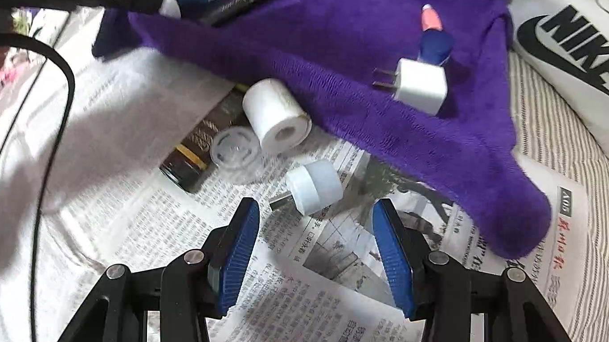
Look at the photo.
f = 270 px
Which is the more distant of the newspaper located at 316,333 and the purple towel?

purple towel

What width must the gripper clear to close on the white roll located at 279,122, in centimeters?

2.7

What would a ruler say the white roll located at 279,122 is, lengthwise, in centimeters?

4.0

